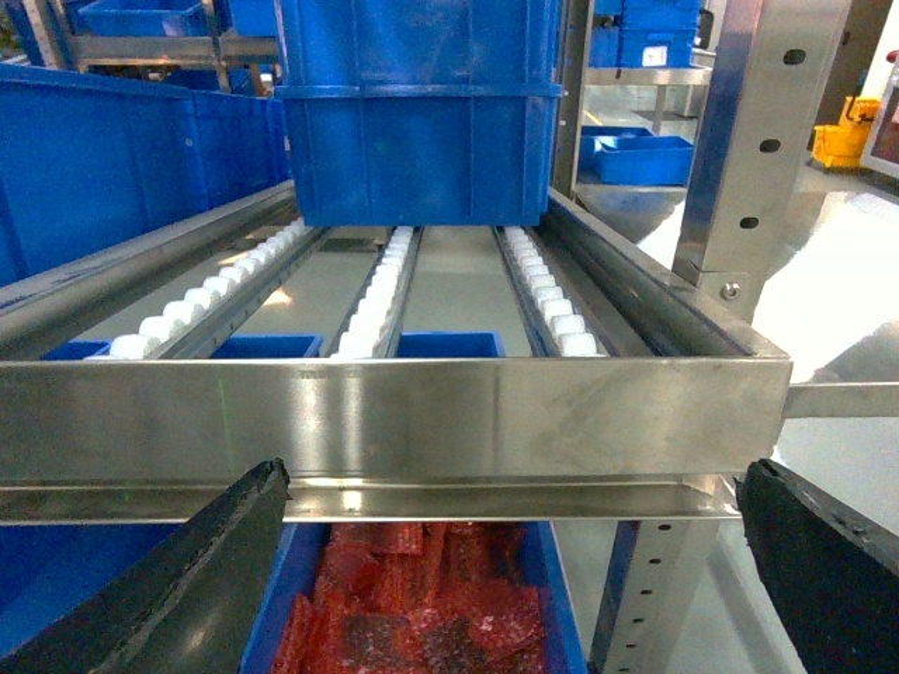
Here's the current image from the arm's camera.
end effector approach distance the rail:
5.9 inches
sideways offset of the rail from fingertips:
left: 1.2 inches
